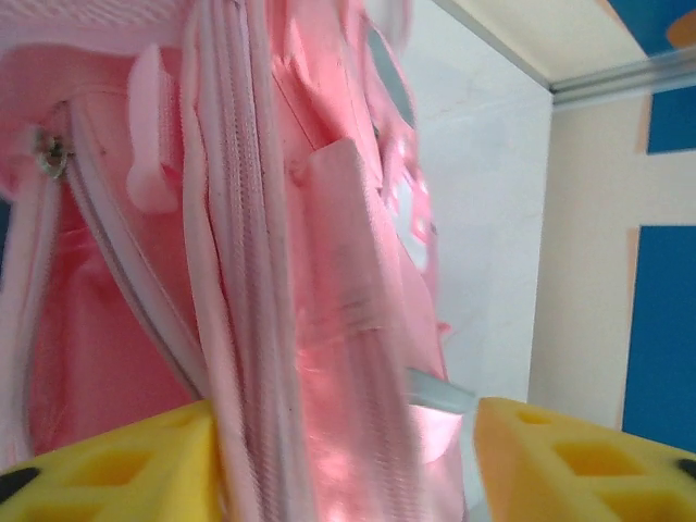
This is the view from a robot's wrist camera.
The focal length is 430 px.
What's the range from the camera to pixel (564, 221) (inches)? Close to 29 inches.
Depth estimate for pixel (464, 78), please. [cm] It's 54 centimeters away.
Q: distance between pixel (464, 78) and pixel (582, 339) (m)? Looks like 0.46 meters.
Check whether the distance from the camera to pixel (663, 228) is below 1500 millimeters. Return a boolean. true
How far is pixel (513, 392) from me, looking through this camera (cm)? 68 centimeters or so.
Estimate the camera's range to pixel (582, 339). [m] About 0.70 meters from the camera.
